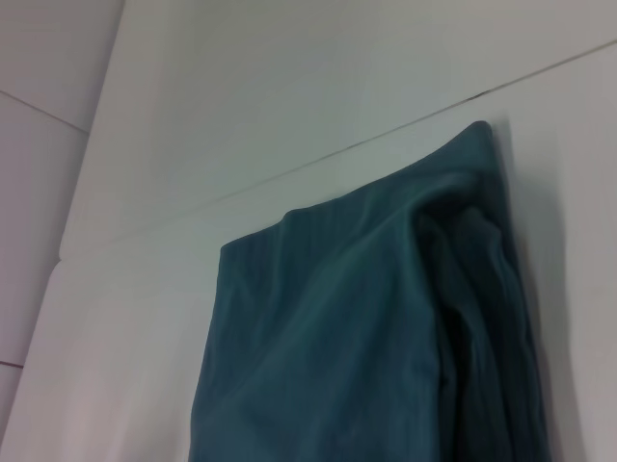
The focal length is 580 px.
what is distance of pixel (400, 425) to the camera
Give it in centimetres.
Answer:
approximately 29.5 centimetres
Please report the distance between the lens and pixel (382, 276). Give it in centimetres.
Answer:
approximately 33.5 centimetres
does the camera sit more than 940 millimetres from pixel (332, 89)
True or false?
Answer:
false
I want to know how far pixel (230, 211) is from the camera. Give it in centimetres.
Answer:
approximately 56.6 centimetres
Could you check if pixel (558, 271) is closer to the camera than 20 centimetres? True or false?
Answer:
false
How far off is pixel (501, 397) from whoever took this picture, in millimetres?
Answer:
approximately 284 millimetres
